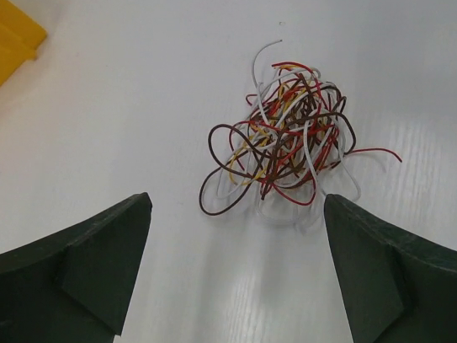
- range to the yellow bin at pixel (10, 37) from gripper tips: 25.7 cm
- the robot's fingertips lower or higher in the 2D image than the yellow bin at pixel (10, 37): lower
